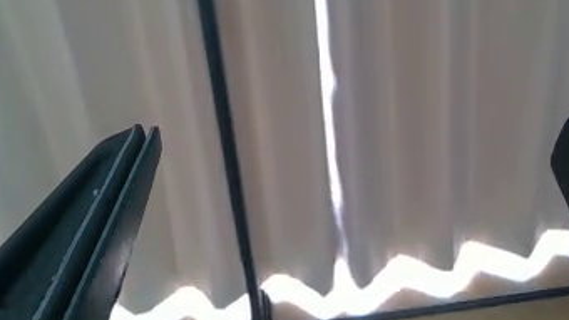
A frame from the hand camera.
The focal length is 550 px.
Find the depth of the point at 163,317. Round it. 1.11 m, roughly.
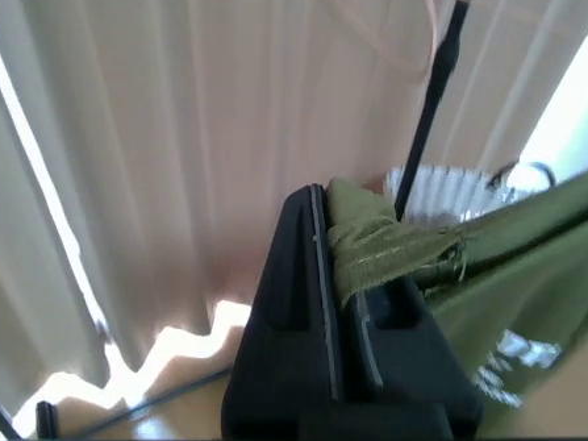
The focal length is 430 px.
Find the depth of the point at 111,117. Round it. 0.59 m, roughly.
